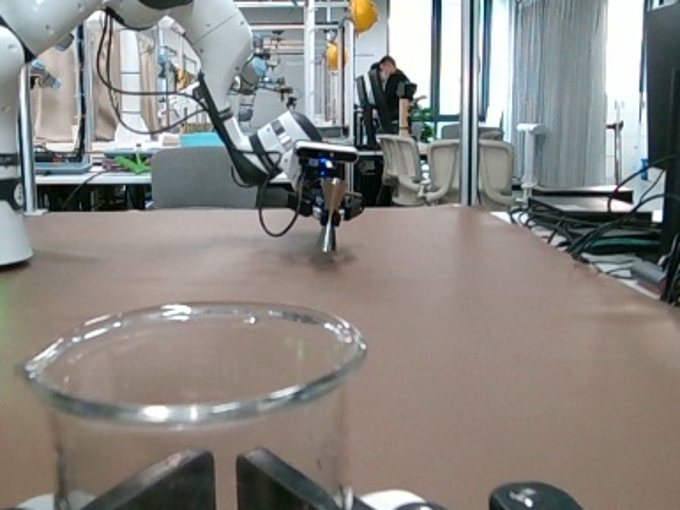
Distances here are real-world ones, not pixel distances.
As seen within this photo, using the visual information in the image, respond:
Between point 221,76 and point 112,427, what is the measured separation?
49.67 inches

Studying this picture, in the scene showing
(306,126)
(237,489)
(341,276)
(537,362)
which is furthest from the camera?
(306,126)

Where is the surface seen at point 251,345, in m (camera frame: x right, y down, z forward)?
(-0.019, 0.019, 0.143)

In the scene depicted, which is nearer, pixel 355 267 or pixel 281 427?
pixel 281 427

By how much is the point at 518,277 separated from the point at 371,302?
10.67 inches

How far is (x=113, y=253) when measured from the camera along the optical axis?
124.8 centimetres

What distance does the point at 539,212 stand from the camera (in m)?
1.565

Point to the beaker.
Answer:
[191, 397]

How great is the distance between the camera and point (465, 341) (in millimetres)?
785

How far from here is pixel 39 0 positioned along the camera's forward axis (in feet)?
3.518

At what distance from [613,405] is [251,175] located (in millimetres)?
781

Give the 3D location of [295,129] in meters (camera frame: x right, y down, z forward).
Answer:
(-0.083, -0.234, 1.260)

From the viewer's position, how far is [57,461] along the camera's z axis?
0.105 metres

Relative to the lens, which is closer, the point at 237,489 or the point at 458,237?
the point at 237,489

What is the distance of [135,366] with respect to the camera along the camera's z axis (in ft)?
0.442

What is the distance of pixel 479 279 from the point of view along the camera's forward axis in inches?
42.12

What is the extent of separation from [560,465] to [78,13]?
41.11 inches

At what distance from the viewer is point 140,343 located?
13.6 cm
